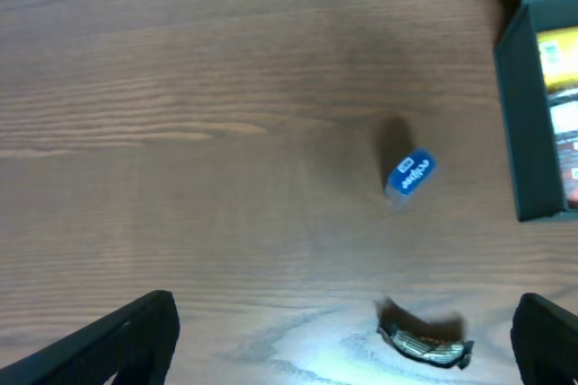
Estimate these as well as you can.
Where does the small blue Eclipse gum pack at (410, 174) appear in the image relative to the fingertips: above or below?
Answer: In the image, the small blue Eclipse gum pack at (410, 174) is above the fingertips.
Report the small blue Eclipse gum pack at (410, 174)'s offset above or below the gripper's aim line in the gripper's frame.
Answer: You'd move 49 mm down.
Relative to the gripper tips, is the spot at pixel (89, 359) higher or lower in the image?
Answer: The spot at pixel (89, 359) is lower in the image.
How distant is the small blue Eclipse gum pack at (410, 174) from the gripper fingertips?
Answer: Distance is 203 mm.
